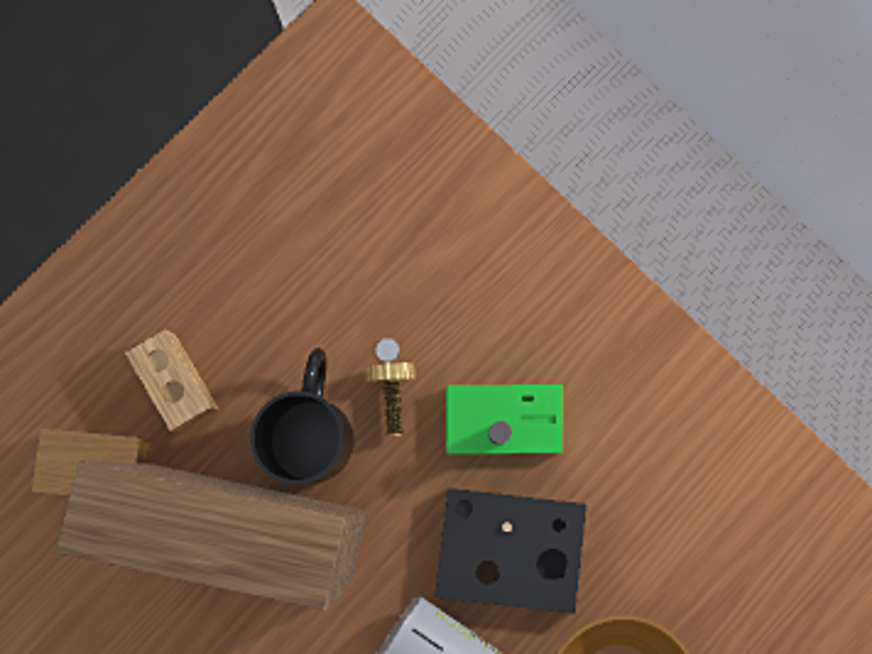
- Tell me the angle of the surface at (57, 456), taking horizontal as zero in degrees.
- Roughly 0°
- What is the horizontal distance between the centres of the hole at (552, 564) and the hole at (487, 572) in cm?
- Roughly 5.1 cm
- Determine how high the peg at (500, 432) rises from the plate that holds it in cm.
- Roughly 5.1 cm
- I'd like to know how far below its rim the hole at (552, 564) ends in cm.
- Roughly 1.8 cm
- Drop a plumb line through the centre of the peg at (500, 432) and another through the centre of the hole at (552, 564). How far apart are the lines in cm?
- Roughly 11.0 cm
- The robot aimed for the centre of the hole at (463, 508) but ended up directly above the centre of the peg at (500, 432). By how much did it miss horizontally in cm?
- Roughly 6.4 cm
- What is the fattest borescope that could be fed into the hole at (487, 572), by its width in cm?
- Roughly 1.9 cm
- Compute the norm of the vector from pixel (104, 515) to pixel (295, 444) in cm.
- Roughly 25.9 cm
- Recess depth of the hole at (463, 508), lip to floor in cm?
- Roughly 0.5 cm
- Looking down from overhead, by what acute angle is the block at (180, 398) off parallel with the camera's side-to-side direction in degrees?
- Roughly 59°
